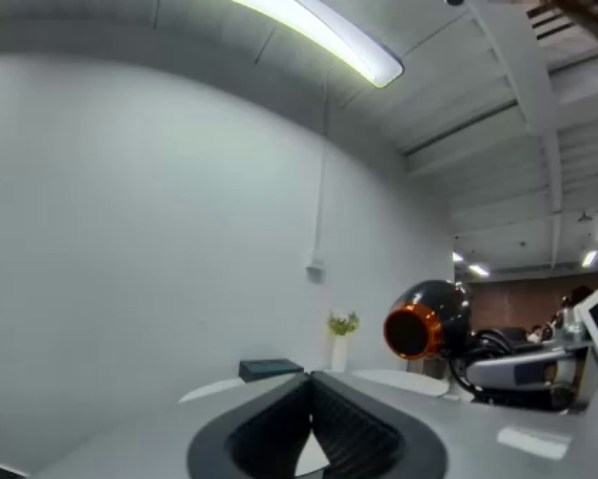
Q1. What's the distance to the point at (226, 221) from the camera position, in metres? Tell me briefly.
A1. It's 0.94 metres away.

Q2. In this picture, how far from the camera is the point at (196, 181), in metres? Tell me briefly.
A2. Estimated at 0.91 metres.

Q3. Along the viewing direction, how far away is the point at (469, 184), in metres? Tell me briefly.
A3. 2.01 metres from the camera.

Q4. Camera distance of the point at (378, 306), in metres? Tell me briefly.
A4. Estimated at 1.29 metres.

Q5. Can you tell me whether the point at (125, 131) or the point at (397, 169) is closer to the camera? Tell me briefly.
A5. Should be the point at (125, 131).

Q6. What's the depth to the point at (479, 284), in metres? Tell me briefly.
A6. Roughly 3.99 metres.

